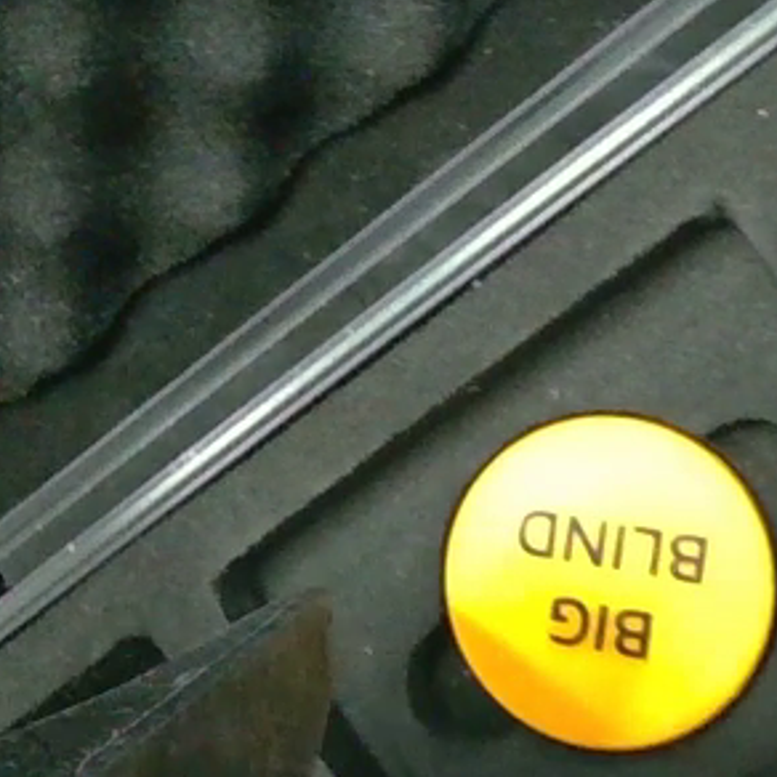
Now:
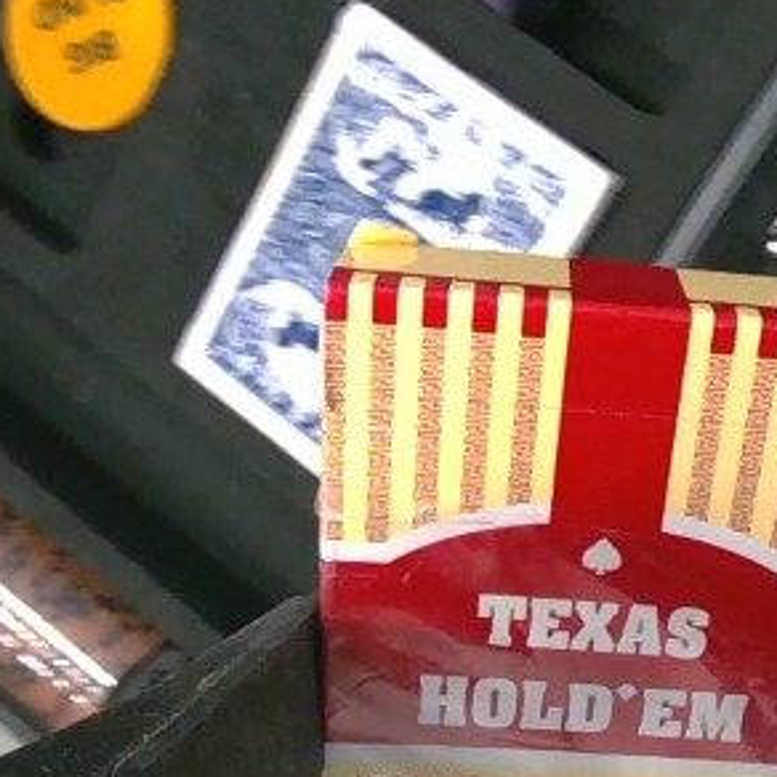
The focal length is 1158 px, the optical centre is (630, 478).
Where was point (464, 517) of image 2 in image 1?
out of view
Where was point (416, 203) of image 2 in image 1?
out of view
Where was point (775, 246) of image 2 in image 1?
out of view
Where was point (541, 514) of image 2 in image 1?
out of view
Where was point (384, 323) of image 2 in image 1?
out of view
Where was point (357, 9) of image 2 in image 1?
out of view
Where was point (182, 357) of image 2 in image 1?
out of view
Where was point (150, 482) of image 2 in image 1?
out of view
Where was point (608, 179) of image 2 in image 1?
out of view
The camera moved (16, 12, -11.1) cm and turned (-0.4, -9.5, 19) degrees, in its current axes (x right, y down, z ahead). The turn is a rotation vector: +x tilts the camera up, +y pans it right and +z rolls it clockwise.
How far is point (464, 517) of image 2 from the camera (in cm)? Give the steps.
Match in image 1: out of view, so can't triangulate
Depth by eye ≈ 13.0 cm
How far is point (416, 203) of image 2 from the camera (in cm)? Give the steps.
Match in image 1: out of view, so can't triangulate
Depth by eye ≈ 23.6 cm
